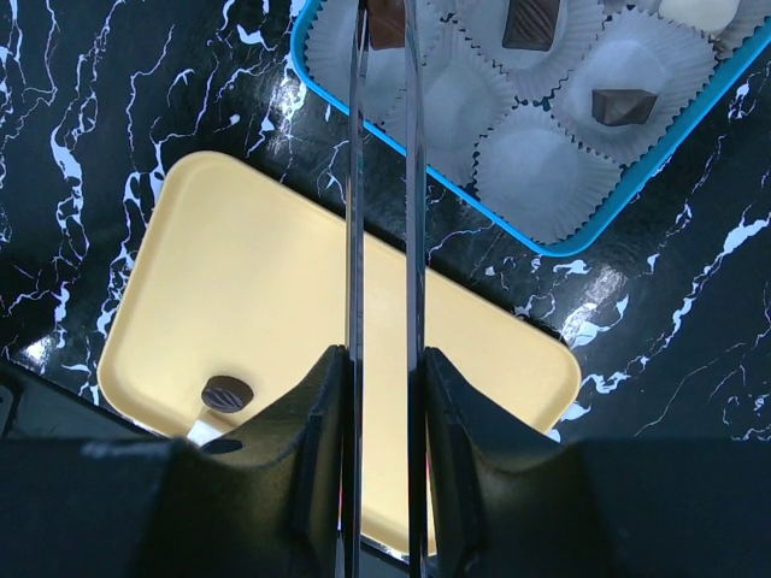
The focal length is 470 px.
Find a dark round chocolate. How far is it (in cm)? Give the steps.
Pixel: (225, 394)
Edges: (206, 386), (248, 403)
Size in the image = sqrt((248 - 206)^2 + (403 - 386)^2) = 45 px
Real size ≈ 3.2 cm
Depth = focal length * real size / size in the image = 470 * 3.2 / 45 = 33.4 cm
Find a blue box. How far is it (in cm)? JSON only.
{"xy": [729, 71], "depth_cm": 22.2}
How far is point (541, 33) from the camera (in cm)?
24.8
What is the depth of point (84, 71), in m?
0.290
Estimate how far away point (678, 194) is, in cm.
28.4
